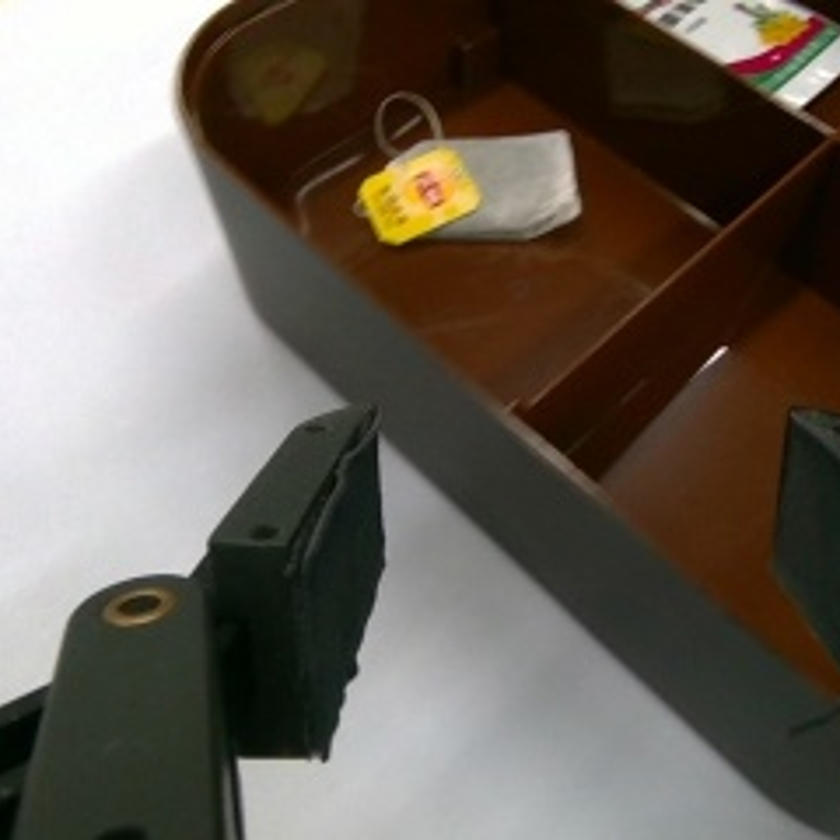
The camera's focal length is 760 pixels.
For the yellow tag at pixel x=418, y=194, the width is 0.032 m.
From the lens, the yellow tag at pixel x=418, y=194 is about 0.228 m away.
